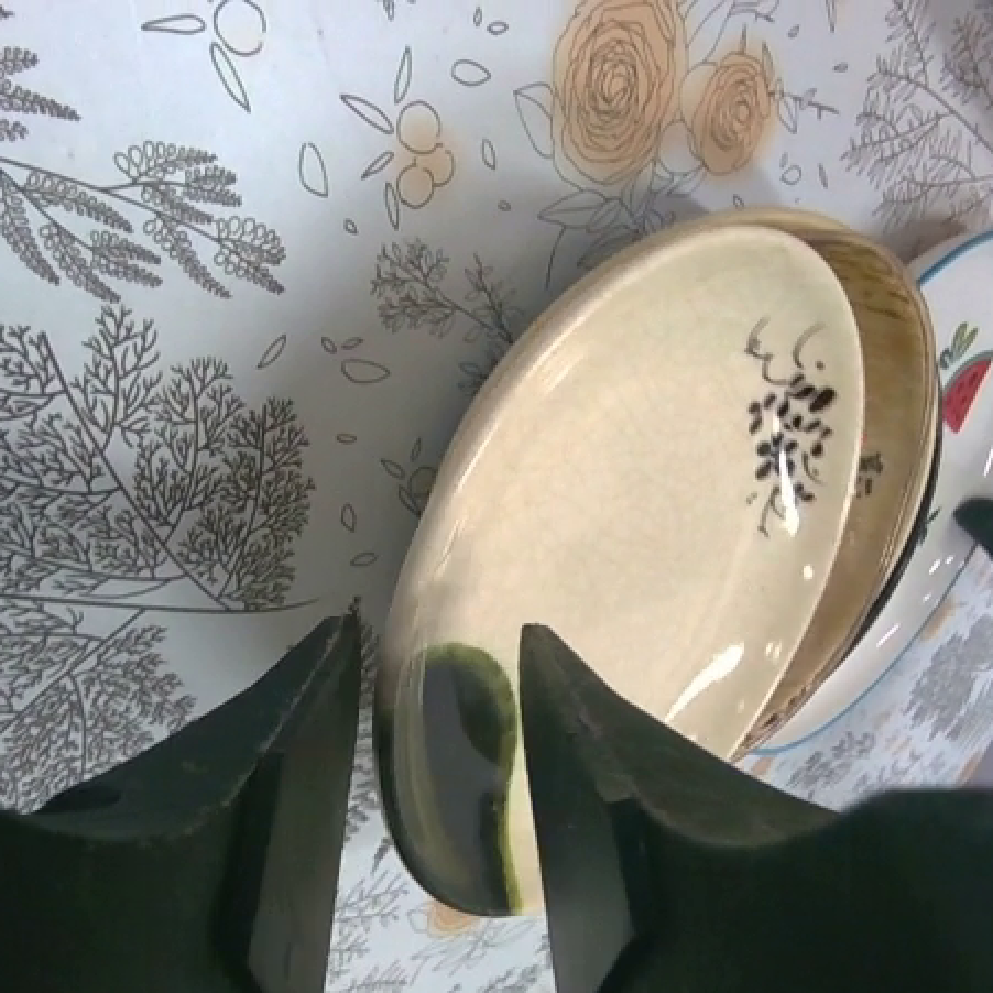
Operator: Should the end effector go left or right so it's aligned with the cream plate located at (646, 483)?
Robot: right
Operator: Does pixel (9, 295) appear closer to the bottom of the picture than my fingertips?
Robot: no
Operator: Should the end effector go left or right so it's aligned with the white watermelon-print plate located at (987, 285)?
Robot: right
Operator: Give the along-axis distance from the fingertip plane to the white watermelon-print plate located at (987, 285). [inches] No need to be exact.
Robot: 7
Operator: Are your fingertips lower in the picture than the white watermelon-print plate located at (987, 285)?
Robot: yes
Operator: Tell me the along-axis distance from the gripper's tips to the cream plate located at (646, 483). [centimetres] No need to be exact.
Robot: 6
